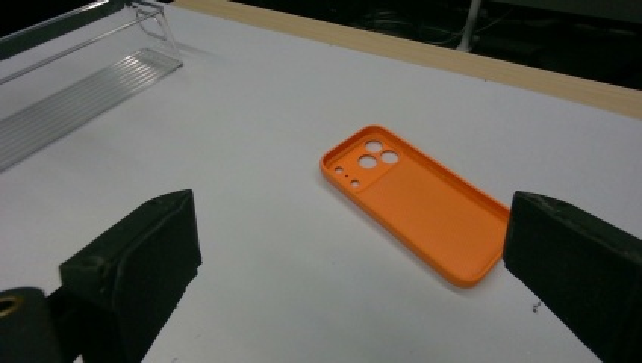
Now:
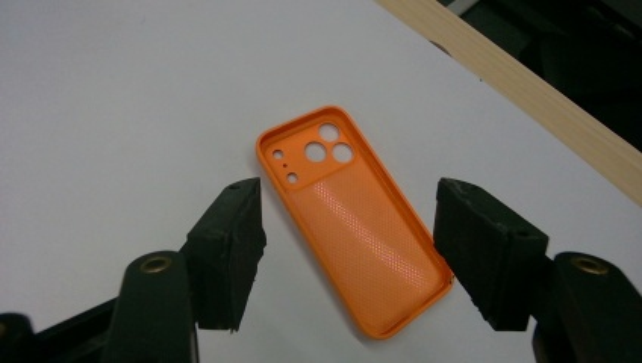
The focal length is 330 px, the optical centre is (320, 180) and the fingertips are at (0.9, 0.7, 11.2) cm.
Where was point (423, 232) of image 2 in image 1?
[483, 197]
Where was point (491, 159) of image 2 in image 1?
[518, 132]
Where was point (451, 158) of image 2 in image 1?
[483, 139]
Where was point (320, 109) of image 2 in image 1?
[361, 130]
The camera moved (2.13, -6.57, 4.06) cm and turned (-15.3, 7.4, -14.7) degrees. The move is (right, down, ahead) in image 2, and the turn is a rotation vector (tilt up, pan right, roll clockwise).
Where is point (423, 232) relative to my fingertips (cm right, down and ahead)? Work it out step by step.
Same point in image 1: (483, 197)
Lens distortion: small
Without the rotation = (483, 197) rotated by (15.3, -7.4, 14.7) degrees = (436, 144)
Disparity in y = 144 − 232 = -88 px
Pixels from centre = 144 − 180 = -36 px
Depth = (focal length × move down − pixels from centre × move ahead) / disparity = (330 × (-6.57) − (-36) × 4.06) / (-88) = (-2168.1 − (-146.16)) / (-88) = -2021.94 / (-88) = 23.0 cm
Right of the camera = (x − centre x) × depth / focal length = (423 − 320) × 23.0 / 330 = 7.2 cm
Down from the camera = (y − centre y) × depth / focal length = (232 − 180) × 23.0 / 330 = 3.6 cm
Offset = (right, down, depth) − fingertips = (7.2, 3.6, 23.0) − (0.9, 0.7, 11.2) = (6.3, 2.9, 11.8) cm
If I closed now, would that point be between the fingertips? no
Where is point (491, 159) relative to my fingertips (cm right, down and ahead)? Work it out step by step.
Same point in image 1: (518, 132)
Lens distortion: small
Without the rotation = (518, 132) rotated by (15.3, -7.4, 14.7) degrees = (490, 92)
Disparity in y = 92 − 159 = -67 px
Pixels from centre = 92 − 180 = -88 px
Depth = (focal length × move down − pixels from centre × move ahead) / disparity = (330 × (-6.57) − (-88) × 4.06) / (-67) = (-2168.1 − (-357.28)) / (-67) = -1810.82 / (-67) = 27.0 cm
Right of the camera = (x − centre x) × depth / focal length = (491 − 320) × 27.0 / 330 = 14.0 cm
Down from the camera = (y − centre y) × depth / focal length = (159 − 180) × 27.0 / 330 = -1.7 cm
Offset = (right, down, depth) − fingertips = (14.0, -1.7, 27.0) − (0.9, 0.7, 11.2) = (13.1, -2.4, 15.8) cm
If I closed now, would that point be between the fingertips? no
